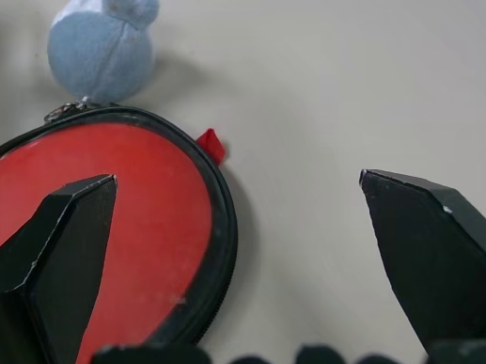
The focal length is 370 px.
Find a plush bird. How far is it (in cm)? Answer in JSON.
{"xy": [99, 42], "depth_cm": 25.4}
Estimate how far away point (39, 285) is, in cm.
6.0
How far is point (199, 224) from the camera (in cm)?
20.5
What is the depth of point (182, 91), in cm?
29.2
